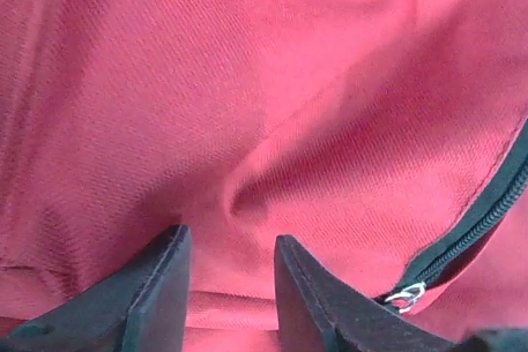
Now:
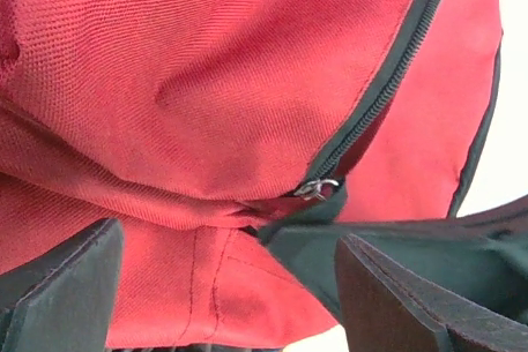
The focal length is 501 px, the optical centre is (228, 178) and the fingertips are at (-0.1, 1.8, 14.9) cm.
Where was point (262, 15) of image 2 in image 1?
[350, 116]
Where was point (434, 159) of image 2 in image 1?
out of view
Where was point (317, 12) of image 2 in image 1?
[416, 110]
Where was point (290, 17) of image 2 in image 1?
[385, 119]
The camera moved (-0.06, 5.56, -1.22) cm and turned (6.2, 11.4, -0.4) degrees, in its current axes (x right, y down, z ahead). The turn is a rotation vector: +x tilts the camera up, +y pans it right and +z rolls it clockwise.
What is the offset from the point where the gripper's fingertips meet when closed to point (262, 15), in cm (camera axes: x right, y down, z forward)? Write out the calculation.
In image 1: (350, 116)
Lens distortion: small
Without the rotation = (350, 116) rotated by (-6.2, -11.4, 0.4) degrees = (248, 172)
Shift in y = 172 − 15 = 157 px
Pixels from centre = 172 − 178 = -6 px
Depth = (focal length × move down − pixels from centre × move ahead) / shift = (501 × 5.56 − (-6) × (-1.22)) / 157 = (2785.56 − 7.32) / 157 = 2778.24 / 157 = 17.7 cm
Right of the camera = (x − centre x) × depth / focal length = (262 − 228) × 17.7 / 501 = 1.2 cm
Down from the camera = (y − centre y) × depth / focal length = (15 − 178) × 17.7 / 501 = -5.8 cm
Offset = (right, down, depth) − fingertips = (1.2, -5.8, 17.7) − (-0.1, 1.8, 14.9) = (1.3, -7.6, 2.8) cm
Between the fingers? no
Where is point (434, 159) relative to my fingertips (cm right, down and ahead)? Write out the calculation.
In image 1: out of view, so can't triangulate
Depth by eye ≈ 34.0 cm
Right of the camera = (x − centre x) × depth / focal length = (434 − 228) × 34.0 / 501 = 14.0 cm
Down from the camera = (y − centre y) × depth / focal length = (159 − 178) × 34.0 / 501 = -1.3 cm
Offset = (right, down, depth) − fingertips = (14.0, -1.3, 34.0) − (-0.1, 1.8, 14.9) = (14.1, -3.1, 19.1) cm
Between the fingers? no
